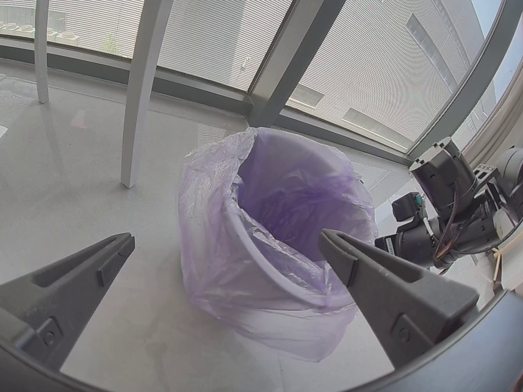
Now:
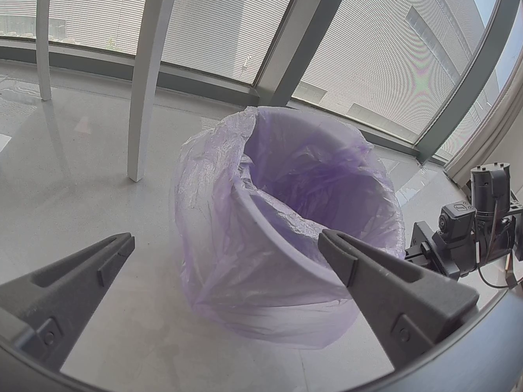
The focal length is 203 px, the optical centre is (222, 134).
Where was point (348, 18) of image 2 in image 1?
[347, 25]
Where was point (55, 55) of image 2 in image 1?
[53, 57]
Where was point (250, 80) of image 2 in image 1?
[247, 85]
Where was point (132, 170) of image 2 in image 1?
[125, 176]
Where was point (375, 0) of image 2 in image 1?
[376, 7]
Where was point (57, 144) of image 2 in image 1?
[55, 147]
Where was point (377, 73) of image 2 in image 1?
[374, 80]
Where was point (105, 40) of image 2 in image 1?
[104, 35]
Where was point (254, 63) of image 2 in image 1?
[252, 65]
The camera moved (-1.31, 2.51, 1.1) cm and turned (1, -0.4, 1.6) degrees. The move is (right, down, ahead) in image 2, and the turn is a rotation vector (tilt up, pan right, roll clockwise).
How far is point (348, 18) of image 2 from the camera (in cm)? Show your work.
In image 1: (347, 25)
Lens distortion: too large to triangulate
Depth ≈ 63.3 cm
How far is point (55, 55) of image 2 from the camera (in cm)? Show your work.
In image 1: (53, 57)
Lens distortion: too large to triangulate
Depth ≈ 52.0 cm
